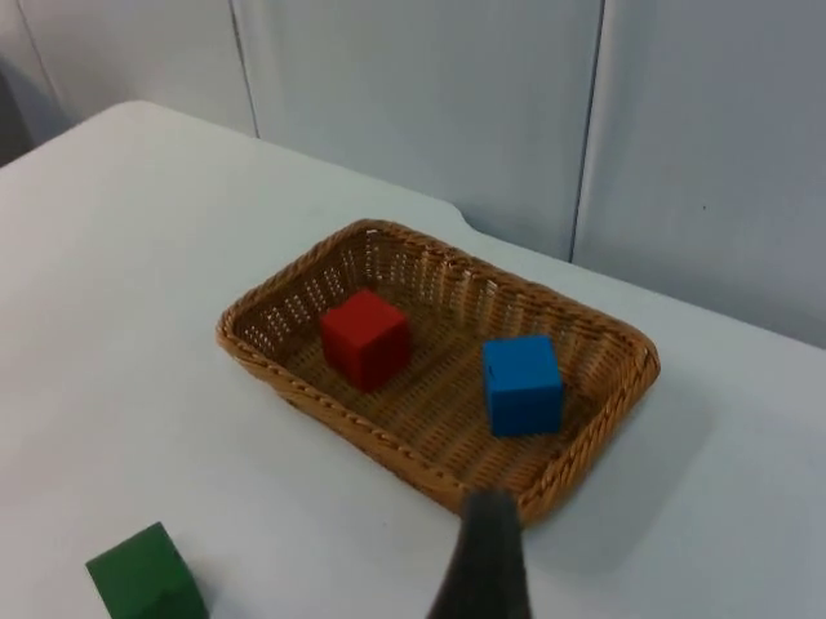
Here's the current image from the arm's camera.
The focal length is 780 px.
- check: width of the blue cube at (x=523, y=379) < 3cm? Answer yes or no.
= No
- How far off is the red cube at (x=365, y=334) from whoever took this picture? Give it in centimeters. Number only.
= 58.6
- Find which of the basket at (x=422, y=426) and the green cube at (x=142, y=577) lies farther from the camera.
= basket
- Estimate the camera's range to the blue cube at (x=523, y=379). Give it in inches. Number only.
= 21.4
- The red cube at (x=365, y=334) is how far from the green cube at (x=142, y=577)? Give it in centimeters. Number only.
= 22.4
